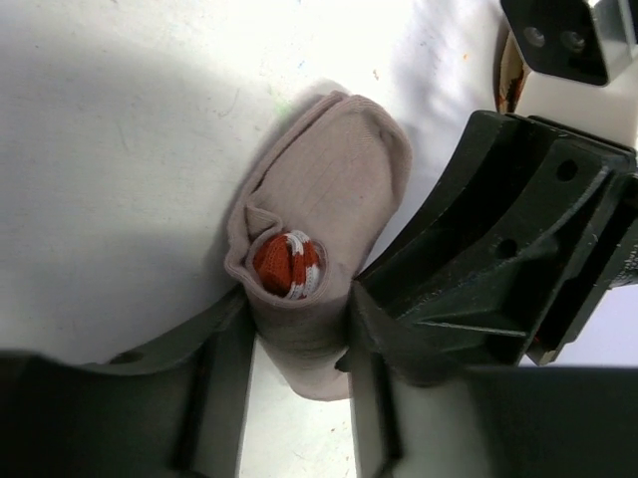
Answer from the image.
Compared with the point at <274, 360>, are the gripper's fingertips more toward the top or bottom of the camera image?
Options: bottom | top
top

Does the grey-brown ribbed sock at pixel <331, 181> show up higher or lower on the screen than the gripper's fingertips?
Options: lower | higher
higher

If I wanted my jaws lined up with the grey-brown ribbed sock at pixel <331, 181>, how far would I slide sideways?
0.4 inches to the right

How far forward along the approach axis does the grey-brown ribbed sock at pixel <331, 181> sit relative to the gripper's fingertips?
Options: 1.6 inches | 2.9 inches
1.6 inches

